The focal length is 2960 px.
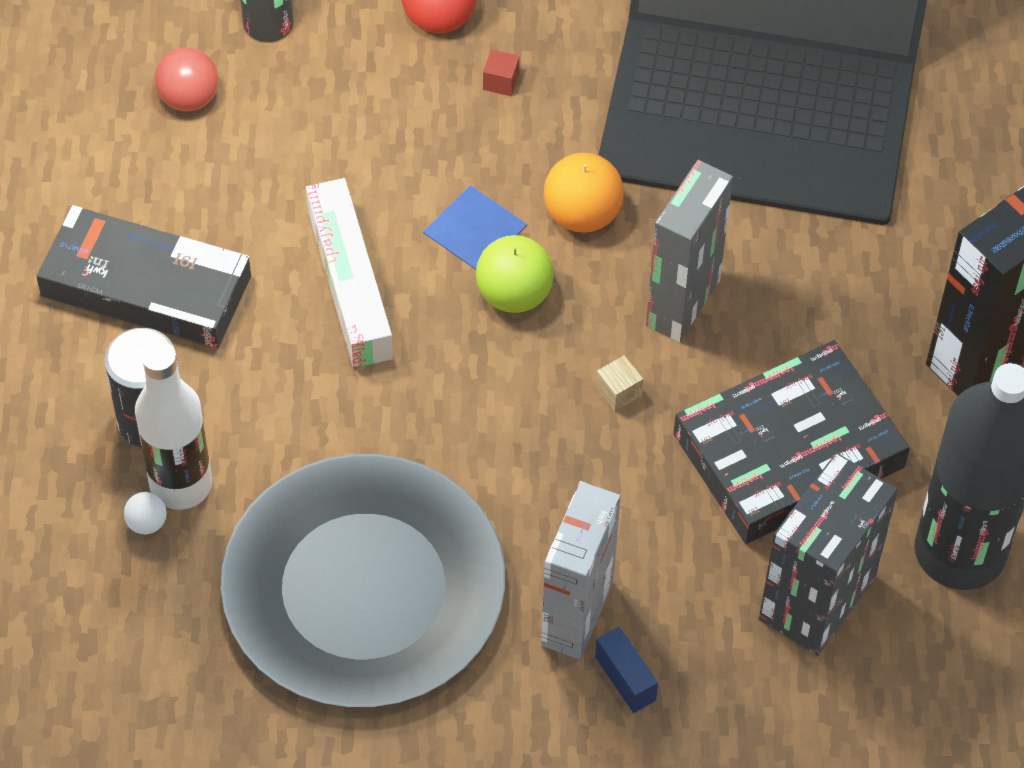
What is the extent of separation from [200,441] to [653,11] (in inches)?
28.24

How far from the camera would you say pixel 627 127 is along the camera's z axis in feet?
9.947

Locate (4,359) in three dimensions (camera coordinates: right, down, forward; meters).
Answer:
(-0.497, -0.024, 2.895)

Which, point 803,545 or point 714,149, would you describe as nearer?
point 803,545

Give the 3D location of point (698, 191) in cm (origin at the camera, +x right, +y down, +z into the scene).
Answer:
(17.6, -18.1, 278.5)

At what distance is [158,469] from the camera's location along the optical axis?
9.023 feet

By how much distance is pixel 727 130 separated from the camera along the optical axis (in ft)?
9.945

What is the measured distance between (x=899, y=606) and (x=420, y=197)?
64.7cm

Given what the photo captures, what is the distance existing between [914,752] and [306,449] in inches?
25.40

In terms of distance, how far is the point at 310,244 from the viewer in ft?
9.738

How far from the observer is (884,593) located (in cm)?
277.3

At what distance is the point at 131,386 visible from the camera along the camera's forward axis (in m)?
2.743

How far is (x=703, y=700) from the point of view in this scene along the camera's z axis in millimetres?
2714

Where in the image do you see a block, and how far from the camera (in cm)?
(626, 669), 268.6 cm

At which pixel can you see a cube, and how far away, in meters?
[501,72], 3.043 meters

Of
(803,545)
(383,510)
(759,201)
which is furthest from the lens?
(759,201)

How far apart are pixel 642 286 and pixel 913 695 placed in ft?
1.660

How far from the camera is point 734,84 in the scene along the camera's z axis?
306.0 centimetres

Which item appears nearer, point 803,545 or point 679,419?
point 803,545
